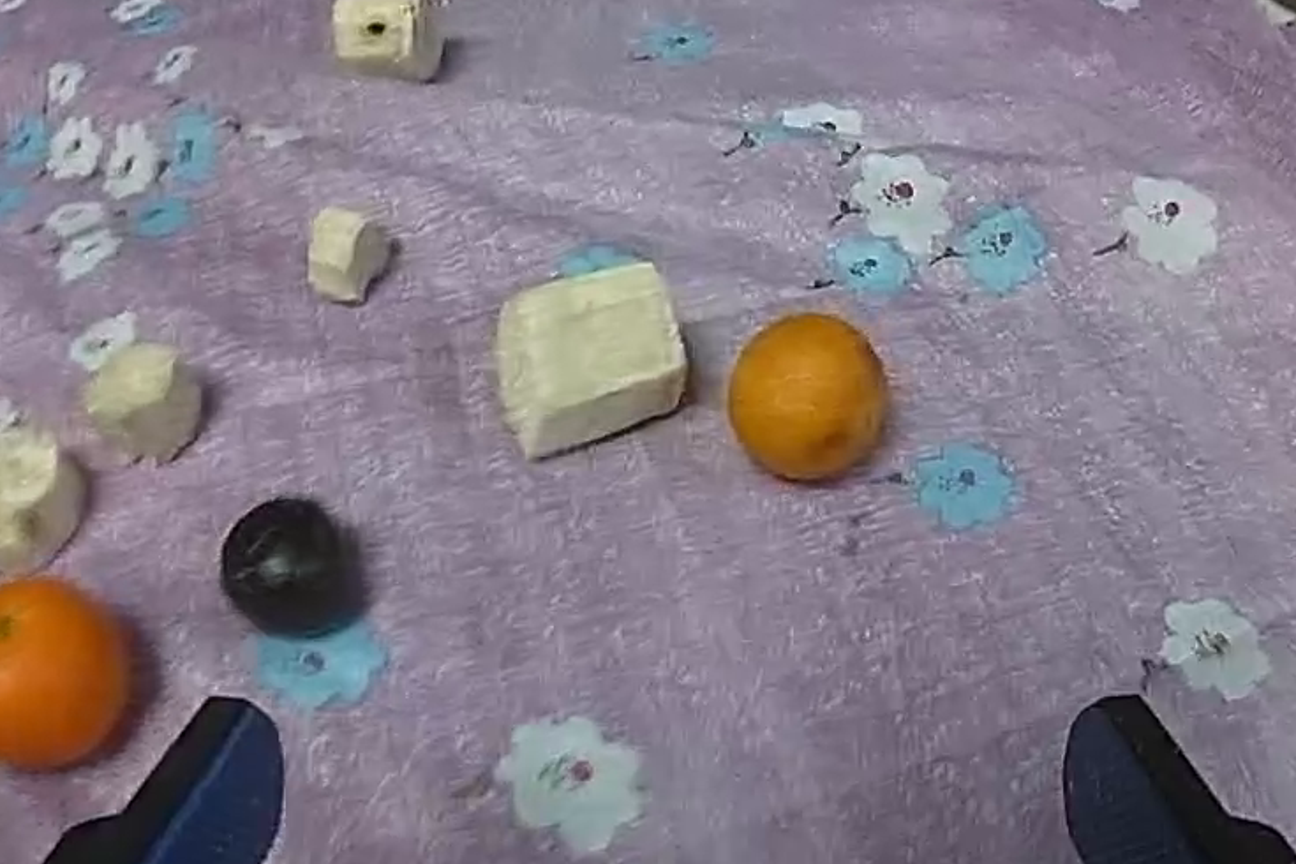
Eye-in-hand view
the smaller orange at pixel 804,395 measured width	1 inch
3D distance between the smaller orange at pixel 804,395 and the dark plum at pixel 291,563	4 inches
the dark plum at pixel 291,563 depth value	7 inches
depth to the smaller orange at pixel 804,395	7 inches
